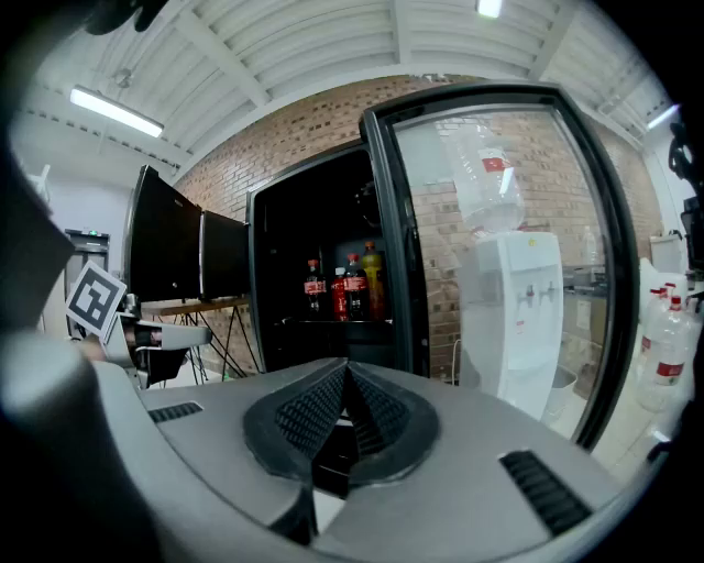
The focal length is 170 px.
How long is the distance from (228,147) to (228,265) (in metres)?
1.520

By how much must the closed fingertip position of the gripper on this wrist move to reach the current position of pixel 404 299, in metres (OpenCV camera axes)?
(0.070, -0.026, 0.089)

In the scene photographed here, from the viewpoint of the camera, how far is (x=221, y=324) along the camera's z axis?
4.082 ft

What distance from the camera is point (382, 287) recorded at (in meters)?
0.500

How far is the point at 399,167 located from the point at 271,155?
56.48 inches

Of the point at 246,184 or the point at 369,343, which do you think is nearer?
the point at 369,343

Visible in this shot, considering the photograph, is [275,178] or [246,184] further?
[246,184]

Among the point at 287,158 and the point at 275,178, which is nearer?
the point at 275,178

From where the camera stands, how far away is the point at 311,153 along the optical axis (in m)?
1.025

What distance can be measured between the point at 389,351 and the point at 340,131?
1413mm

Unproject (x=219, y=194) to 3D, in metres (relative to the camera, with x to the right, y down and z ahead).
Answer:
(-1.291, -0.814, 1.262)

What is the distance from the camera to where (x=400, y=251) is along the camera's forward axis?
0.635 ft

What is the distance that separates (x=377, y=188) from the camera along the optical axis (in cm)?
20.5

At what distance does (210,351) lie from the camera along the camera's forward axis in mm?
1293

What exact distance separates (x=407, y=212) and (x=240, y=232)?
1.126 meters

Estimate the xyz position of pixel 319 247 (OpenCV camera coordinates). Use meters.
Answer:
(-0.131, -0.119, 0.651)

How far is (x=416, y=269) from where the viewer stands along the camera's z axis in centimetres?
21.0

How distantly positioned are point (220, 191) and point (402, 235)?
6.168 feet

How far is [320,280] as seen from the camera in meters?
0.452

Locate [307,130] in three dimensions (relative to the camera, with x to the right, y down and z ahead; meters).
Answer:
(-0.353, -1.165, 1.034)

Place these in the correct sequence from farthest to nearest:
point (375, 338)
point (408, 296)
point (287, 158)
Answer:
point (287, 158), point (375, 338), point (408, 296)

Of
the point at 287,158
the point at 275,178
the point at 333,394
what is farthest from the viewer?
the point at 287,158

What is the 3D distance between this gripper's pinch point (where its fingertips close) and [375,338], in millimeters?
544

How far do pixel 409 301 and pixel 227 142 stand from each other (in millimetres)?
2389

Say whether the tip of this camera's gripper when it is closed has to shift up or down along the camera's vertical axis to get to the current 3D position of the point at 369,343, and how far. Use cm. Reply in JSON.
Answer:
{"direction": "down", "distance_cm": 20.4}

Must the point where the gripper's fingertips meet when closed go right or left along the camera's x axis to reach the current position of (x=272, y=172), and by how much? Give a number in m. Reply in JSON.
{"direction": "left", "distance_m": 0.620}

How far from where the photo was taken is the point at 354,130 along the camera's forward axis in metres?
0.951
